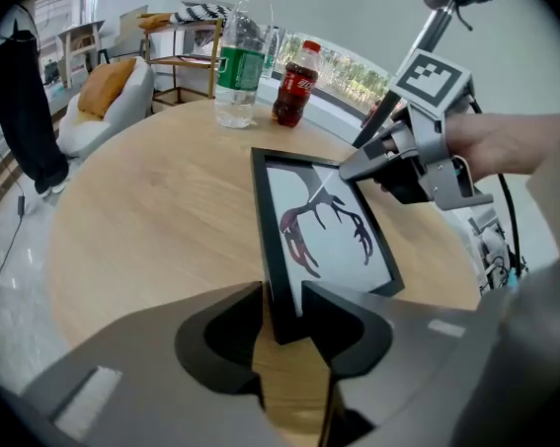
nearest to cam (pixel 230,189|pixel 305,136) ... pixel 230,189
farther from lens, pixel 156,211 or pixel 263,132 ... pixel 263,132
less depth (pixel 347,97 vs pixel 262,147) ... pixel 262,147
